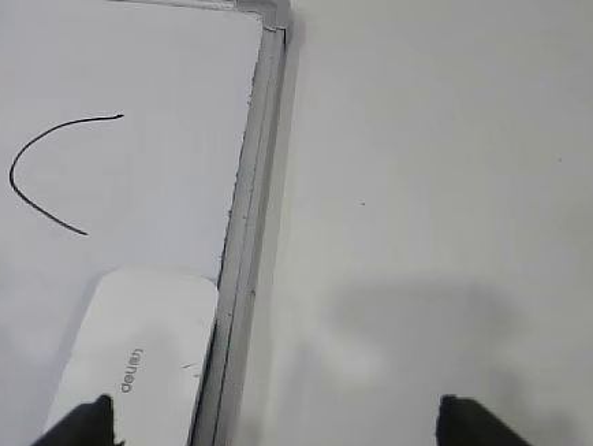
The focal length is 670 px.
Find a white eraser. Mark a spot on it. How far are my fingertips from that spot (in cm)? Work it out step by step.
Where the fingertips would meet: pixel (274, 444), depth ≈ 12.1 cm
White eraser: pixel (142, 345), depth ≈ 32.3 cm
Ahead = object depth − fingertip depth = 32.3 − 12.1 = 20.2 cm
Right of the fingertips ≈ -6.5 cm
Down from the fingertips ≈ -0.5 cm
Straight-line distance = √(ahead² + right² + down²) = √(20.2² + (-6.5)² + (-0.5)²) = 21.2 cm
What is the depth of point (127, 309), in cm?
33.7
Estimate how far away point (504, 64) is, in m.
0.52
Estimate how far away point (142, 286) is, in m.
0.35
